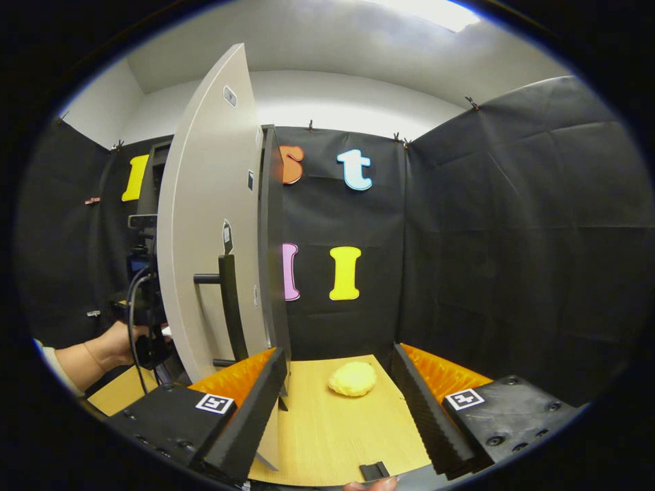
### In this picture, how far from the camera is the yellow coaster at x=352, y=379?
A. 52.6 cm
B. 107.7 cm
A

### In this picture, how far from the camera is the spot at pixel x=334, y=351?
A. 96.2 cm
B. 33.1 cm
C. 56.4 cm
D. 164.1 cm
A

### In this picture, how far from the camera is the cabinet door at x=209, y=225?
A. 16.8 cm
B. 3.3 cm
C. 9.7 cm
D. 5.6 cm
A

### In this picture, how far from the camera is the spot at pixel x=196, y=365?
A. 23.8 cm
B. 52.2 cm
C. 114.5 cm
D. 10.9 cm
D

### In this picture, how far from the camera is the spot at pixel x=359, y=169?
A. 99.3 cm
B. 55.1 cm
A

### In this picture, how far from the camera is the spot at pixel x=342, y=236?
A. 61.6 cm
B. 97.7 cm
B

